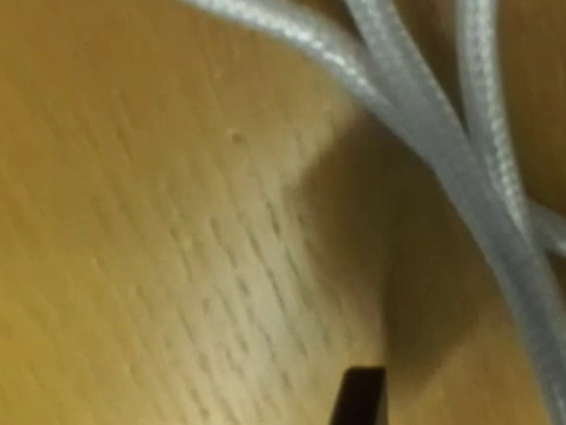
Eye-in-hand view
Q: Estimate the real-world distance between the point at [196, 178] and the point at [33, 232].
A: Approximately 3 cm.
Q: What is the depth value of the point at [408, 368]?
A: Its depth is about 17 cm.
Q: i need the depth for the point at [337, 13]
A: It's 15 cm away.
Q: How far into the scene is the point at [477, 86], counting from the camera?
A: I'd say 14 cm.
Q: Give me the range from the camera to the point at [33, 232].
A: Around 18 cm.
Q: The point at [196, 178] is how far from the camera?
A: It's about 17 cm away.
